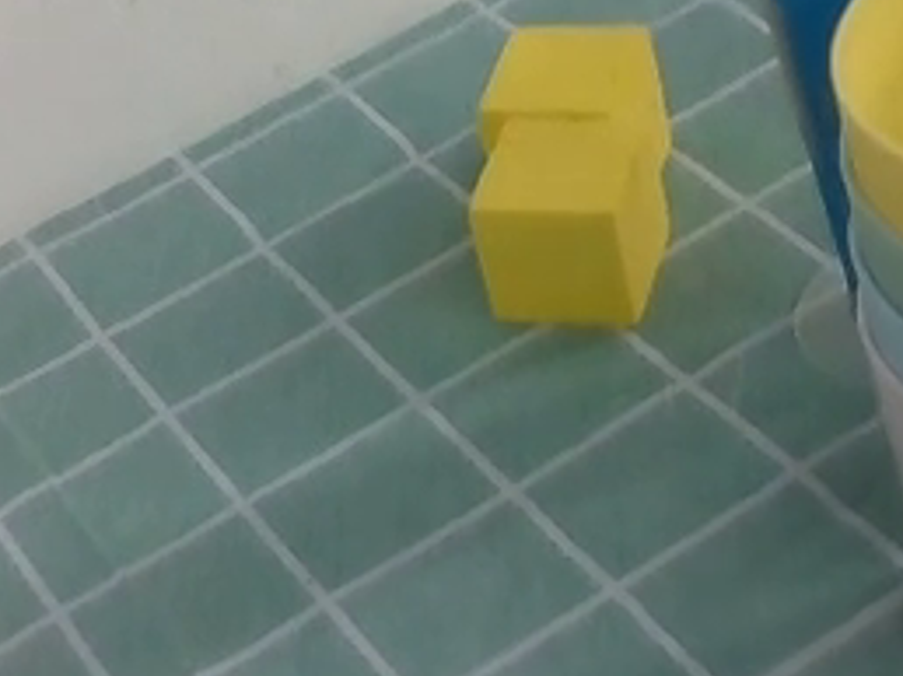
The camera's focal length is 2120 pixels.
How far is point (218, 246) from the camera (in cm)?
56.6
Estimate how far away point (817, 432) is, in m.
0.470
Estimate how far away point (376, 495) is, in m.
0.485
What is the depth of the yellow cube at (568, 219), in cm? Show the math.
True size ≈ 4.8 cm
Endpoints: (568, 120), (568, 323)
Size in the image = 323 - 120 = 203 px
Distance from the camera = focal length * true size / size in the image = 2120 * 4.8 / 203 = 50.1 cm
